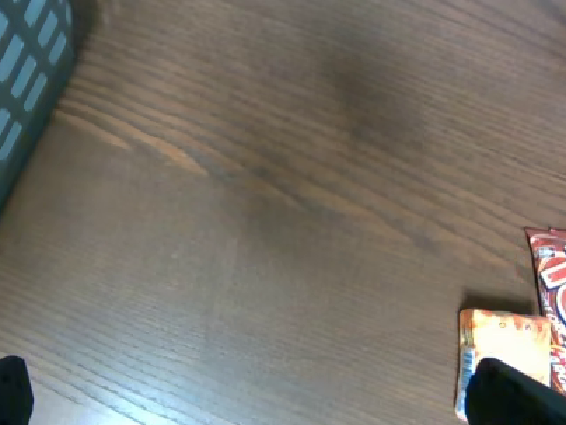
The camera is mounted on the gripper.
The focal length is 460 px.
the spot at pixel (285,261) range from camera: 336 millimeters
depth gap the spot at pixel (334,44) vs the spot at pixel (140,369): 64 millimeters
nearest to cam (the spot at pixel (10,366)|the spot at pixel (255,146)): the spot at pixel (10,366)
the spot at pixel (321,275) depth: 337 millimeters
